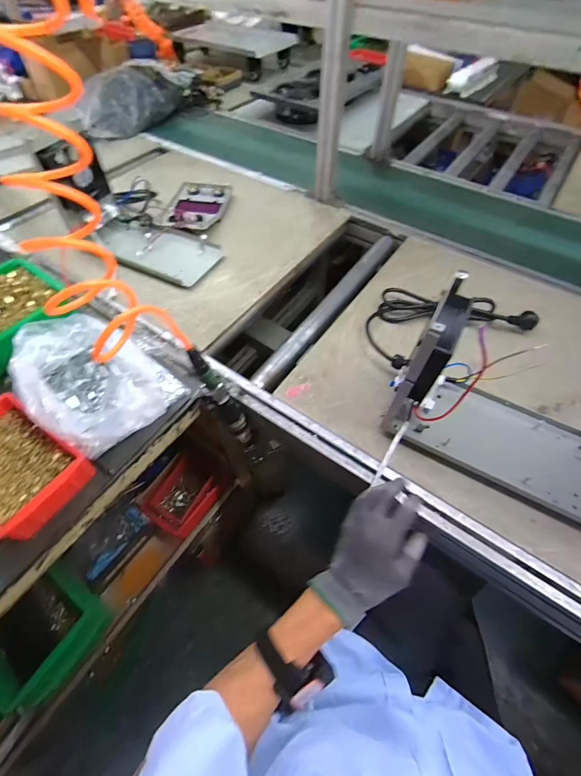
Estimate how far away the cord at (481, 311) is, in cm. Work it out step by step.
Edge pixels: (381, 356), (534, 311)
Real size ≈ 33.6 cm
Size in the image = sqrt((534 - 381)^2 + (356 - 311)^2) = 159 px
Focal length ≈ 340 px
Distance = focal length * real size / size in the image = 340 * 33.6 / 159 = 71.8 cm
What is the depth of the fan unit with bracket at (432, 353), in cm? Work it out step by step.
Edge pixels: (468, 273), (384, 432)
Real size ≈ 26.6 cm
Size in the image = sqrt((468 - 384)^2 + (432 - 273)^2) = 180 px
Distance = focal length * real size / size in the image = 340 * 26.6 / 180 = 50.2 cm
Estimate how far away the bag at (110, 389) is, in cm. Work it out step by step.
Edge pixels: (21, 327), (142, 429)
Real size ≈ 26.0 cm
Size in the image = sqrt((142 - 21)^2 + (429 - 327)^2) = 158 px
Distance = focal length * real size / size in the image = 340 * 26.0 / 158 = 55.9 cm
